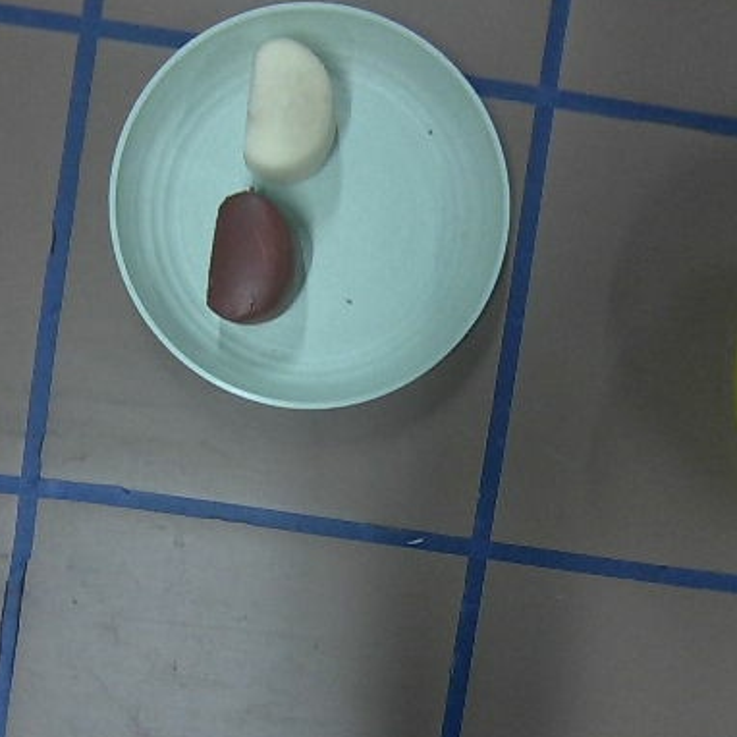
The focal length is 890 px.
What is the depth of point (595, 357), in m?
0.476
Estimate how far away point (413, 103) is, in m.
0.464
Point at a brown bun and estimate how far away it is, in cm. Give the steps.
Pixel: (253, 255)
Edges: (244, 322), (265, 196)
Span in pixels = sqrt((265 - 244)^2 + (322 - 196)^2) = 128 px
Actual span ≈ 6.2 cm
Depth = focal length * actual span / span in pixels = 890 * 6.2 / 128 = 43.1 cm
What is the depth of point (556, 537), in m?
0.480
